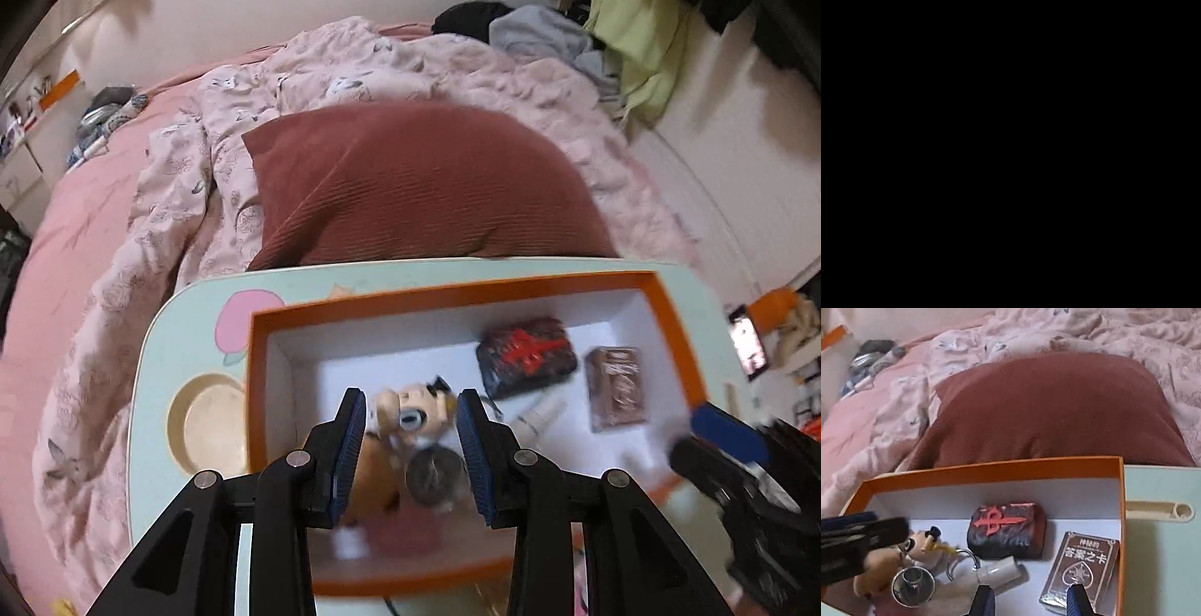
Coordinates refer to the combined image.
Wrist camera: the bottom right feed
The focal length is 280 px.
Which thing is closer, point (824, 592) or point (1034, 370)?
point (824, 592)

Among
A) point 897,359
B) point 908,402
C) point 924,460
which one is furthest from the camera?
point 897,359

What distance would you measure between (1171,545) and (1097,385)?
0.545 ft

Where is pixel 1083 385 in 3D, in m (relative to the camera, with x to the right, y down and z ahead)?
(0.070, -0.079, 0.270)

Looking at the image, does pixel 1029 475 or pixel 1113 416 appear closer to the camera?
pixel 1029 475

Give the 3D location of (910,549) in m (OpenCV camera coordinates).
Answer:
(-0.087, 0.072, 0.223)

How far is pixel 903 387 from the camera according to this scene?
0.666 meters

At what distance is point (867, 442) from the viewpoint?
0.804 meters

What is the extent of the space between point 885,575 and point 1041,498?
0.498 feet

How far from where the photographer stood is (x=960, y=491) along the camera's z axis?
0.236m

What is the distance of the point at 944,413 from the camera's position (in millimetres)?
328

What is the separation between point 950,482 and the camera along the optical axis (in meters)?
0.233

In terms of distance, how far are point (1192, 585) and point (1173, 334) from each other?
2.044 ft

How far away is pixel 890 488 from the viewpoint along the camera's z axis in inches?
10.20

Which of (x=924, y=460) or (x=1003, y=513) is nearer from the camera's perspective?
(x=1003, y=513)

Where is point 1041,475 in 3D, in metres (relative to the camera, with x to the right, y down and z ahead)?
(0.022, 0.010, 0.203)

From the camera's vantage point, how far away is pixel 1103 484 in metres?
0.191

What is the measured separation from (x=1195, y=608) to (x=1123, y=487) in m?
0.098

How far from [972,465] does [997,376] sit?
0.473ft

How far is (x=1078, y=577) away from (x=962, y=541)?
0.118 meters

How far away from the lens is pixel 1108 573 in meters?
0.158

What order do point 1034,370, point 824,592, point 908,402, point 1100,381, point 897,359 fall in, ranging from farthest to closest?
point 897,359
point 908,402
point 1034,370
point 1100,381
point 824,592

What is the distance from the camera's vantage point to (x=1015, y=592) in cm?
19.2
